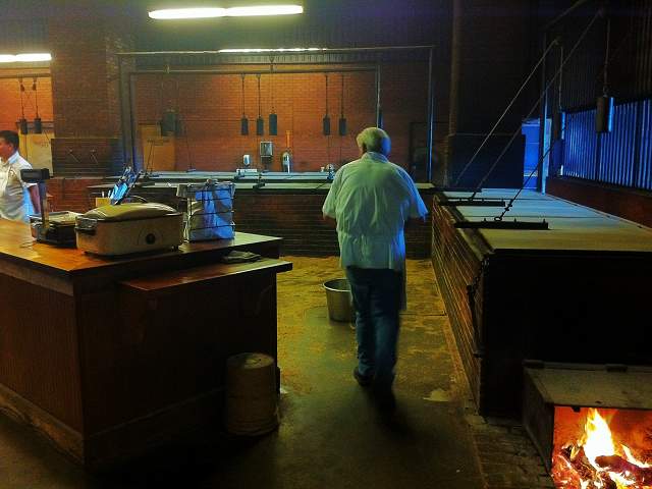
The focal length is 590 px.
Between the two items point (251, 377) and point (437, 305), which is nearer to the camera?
point (251, 377)

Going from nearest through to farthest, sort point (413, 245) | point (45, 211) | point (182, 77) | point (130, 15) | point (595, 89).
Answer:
point (45, 211) < point (595, 89) < point (413, 245) < point (130, 15) < point (182, 77)

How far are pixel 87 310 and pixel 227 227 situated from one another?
3.63ft

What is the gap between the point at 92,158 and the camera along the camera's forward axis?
10.5 metres

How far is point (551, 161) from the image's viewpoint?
753 cm

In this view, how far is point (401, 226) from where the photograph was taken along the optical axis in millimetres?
3736

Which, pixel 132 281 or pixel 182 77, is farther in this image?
pixel 182 77

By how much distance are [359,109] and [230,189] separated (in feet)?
30.3

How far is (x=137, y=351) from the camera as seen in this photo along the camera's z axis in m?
3.08

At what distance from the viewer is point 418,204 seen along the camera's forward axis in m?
3.82

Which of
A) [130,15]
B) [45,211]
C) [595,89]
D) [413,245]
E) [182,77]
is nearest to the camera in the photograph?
[45,211]

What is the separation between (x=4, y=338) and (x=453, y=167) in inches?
243

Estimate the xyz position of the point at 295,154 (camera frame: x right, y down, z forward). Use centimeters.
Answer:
(-66, -198, 1295)

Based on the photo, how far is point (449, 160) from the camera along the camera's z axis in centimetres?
822

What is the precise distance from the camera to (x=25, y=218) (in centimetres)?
594

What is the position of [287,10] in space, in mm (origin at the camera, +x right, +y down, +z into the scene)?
(-596, -3647, 9203)

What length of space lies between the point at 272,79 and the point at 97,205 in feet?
29.5

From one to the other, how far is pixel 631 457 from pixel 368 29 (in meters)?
10.7

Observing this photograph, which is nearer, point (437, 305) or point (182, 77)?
point (437, 305)

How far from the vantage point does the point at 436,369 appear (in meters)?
4.29

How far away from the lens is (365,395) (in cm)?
382

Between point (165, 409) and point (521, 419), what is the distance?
2.00 m

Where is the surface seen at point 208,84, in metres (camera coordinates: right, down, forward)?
(-2.60, -3.55, 13.04)
